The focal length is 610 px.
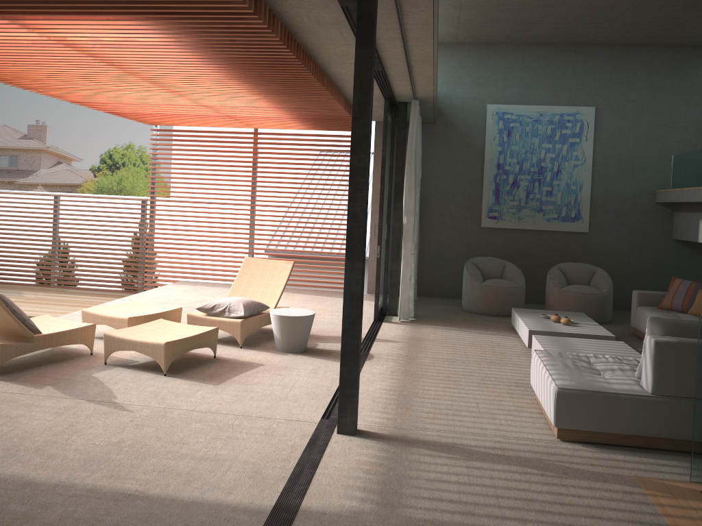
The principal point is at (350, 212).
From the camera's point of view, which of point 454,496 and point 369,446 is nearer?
point 454,496

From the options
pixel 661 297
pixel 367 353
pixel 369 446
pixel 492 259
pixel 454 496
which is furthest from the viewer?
pixel 492 259

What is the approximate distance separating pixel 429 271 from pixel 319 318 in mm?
2887

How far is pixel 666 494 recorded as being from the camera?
132 inches

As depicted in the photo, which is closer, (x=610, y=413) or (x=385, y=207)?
(x=610, y=413)

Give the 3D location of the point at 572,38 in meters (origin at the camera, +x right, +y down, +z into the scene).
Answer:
(3.50, -2.75, 9.60)

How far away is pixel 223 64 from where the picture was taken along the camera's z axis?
221 inches

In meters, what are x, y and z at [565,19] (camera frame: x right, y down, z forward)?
(3.07, -2.76, 8.67)

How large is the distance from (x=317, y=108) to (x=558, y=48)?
14.7ft

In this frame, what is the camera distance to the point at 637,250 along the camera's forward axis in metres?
9.82

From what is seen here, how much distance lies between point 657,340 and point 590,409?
626 millimetres

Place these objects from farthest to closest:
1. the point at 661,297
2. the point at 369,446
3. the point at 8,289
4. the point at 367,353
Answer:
the point at 8,289, the point at 661,297, the point at 367,353, the point at 369,446

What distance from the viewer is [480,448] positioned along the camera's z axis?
12.8 feet

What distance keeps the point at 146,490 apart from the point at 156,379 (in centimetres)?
198

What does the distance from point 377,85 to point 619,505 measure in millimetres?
5174

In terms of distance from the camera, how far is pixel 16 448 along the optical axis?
360 centimetres

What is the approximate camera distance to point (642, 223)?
32.2 ft

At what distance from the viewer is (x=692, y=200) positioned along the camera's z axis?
8.36 m

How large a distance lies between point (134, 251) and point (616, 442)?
9.12 meters

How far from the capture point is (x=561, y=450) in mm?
3920

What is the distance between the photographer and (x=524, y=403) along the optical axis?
4.85 metres

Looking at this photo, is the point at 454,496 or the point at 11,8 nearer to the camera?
the point at 454,496

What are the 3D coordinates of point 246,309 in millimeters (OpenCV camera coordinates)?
(-1101, 1023, 6380)
